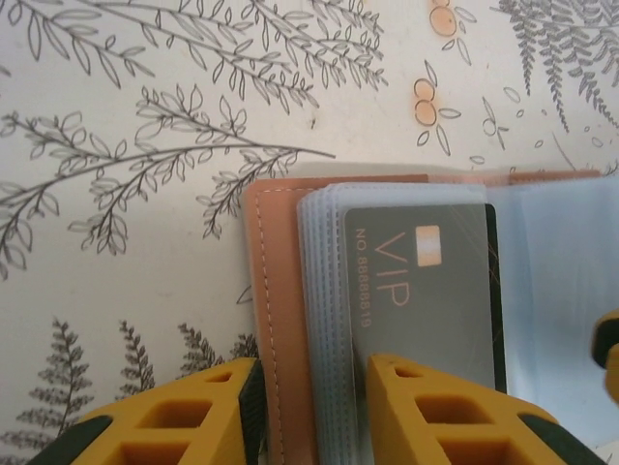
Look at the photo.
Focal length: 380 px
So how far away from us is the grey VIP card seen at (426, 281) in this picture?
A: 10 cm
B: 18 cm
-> A
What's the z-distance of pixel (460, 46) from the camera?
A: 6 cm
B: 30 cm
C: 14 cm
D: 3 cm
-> C
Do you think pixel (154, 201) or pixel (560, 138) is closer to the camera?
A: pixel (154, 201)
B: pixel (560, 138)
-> A
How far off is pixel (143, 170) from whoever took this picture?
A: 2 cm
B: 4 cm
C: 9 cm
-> C
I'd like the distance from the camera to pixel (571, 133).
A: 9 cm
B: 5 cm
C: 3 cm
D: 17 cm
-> D
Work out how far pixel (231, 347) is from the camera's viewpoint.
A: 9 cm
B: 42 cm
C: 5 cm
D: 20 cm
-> A
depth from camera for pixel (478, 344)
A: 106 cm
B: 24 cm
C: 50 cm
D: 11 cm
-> D
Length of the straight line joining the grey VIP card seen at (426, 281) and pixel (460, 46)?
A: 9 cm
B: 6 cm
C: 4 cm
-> A
